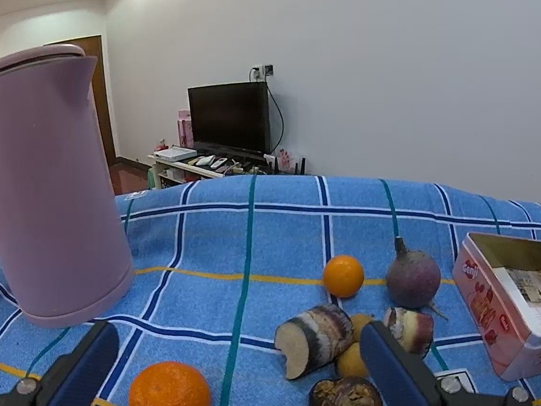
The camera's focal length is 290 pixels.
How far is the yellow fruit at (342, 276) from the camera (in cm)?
24.9
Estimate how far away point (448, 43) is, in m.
0.76
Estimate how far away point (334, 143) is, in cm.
143.9
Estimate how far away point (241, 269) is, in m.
0.27
